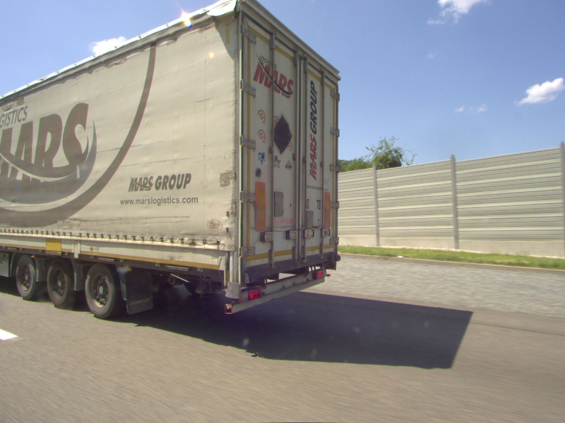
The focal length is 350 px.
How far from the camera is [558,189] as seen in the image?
42.3ft

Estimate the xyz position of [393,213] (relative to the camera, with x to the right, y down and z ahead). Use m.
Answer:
(5.71, 0.09, 17.61)

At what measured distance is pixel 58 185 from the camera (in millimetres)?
6176

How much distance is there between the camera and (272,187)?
372 centimetres

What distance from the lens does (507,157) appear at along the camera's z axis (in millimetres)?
14052

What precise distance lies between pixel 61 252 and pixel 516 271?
11.2m

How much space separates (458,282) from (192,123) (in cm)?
715

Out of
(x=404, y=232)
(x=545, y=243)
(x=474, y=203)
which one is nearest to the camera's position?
(x=545, y=243)

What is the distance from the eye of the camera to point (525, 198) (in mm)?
13607

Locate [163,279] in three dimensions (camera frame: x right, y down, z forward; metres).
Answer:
(-1.73, 0.96, 5.12)

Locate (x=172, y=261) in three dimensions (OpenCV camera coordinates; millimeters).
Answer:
(-1413, 619, 4508)

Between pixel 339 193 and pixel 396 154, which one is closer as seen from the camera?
pixel 339 193

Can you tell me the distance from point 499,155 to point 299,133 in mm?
13614

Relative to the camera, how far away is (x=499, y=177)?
1425 centimetres

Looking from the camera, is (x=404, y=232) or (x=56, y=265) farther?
(x=404, y=232)

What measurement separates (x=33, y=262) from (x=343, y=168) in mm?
6049

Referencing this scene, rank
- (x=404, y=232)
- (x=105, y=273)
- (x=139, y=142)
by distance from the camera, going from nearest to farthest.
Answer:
1. (x=139, y=142)
2. (x=105, y=273)
3. (x=404, y=232)

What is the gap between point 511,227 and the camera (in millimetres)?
13986

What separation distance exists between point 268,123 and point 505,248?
14.3 metres

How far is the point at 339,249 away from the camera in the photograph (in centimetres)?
528

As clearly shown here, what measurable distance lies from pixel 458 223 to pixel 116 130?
1467 cm

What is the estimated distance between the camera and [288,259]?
13.1 ft

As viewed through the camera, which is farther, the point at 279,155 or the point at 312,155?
the point at 312,155
